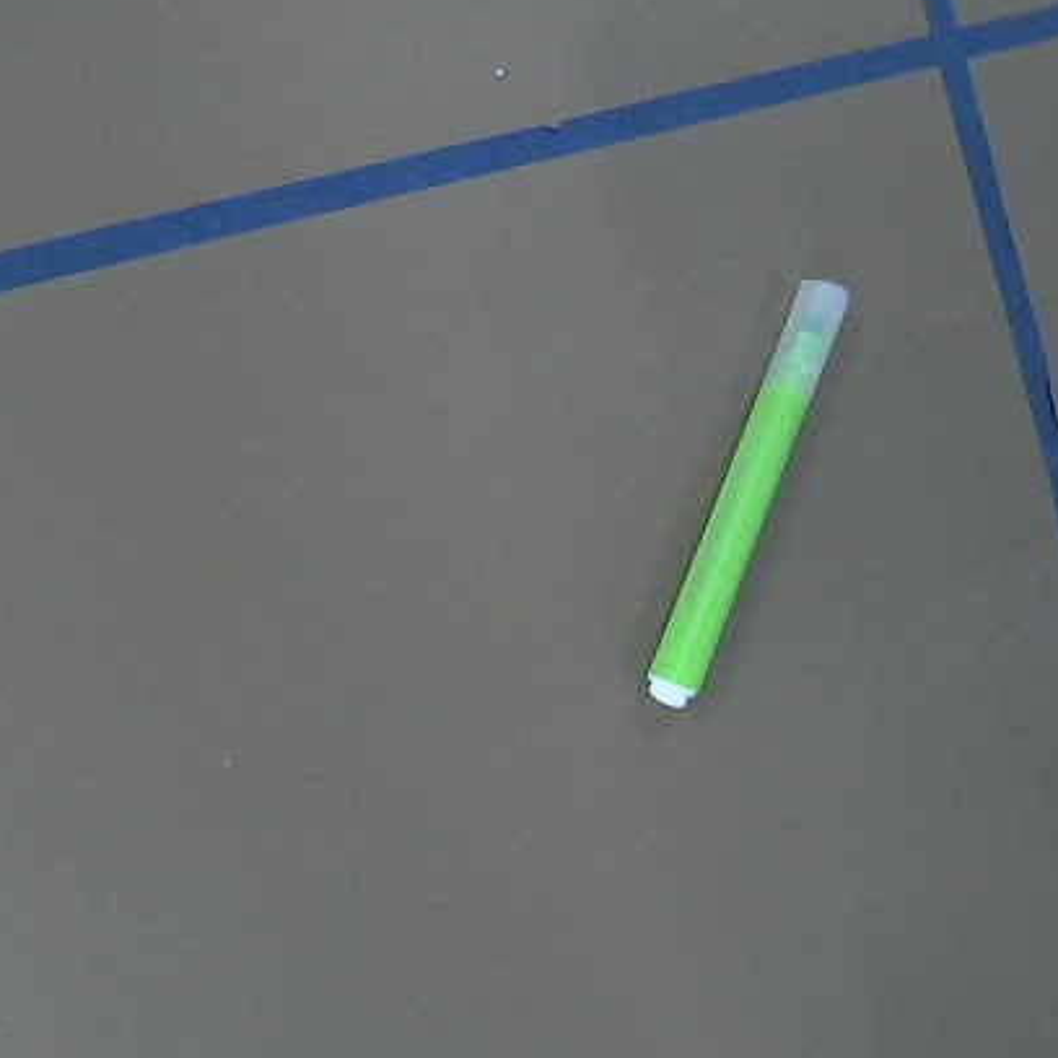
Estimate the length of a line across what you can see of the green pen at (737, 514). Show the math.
Actual span ≈ 13.4 cm
Edges: (664, 704), (827, 284)
Apparent span = sqrt((827 - 664)^2 + (704 - 284)^2) = 451 px
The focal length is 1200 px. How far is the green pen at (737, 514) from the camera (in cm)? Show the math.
Distance from the camera = focal length * actual span / apparent span = 1200 * 13.4 / 451 = 35.7 cm
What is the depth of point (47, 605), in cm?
31.6
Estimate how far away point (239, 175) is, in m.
0.33
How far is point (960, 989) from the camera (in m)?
0.39
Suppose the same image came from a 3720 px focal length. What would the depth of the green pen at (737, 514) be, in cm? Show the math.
Distance from the camera = focal length * actual span / apparent span = 3720 * 13.4 / 451 = 110.5 cm
